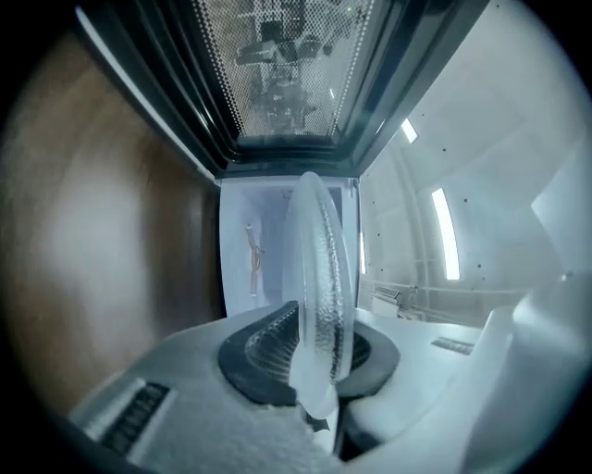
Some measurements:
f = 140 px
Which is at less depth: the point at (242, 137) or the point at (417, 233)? The point at (242, 137).
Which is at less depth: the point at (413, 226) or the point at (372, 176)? The point at (413, 226).
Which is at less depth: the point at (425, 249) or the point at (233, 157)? The point at (233, 157).
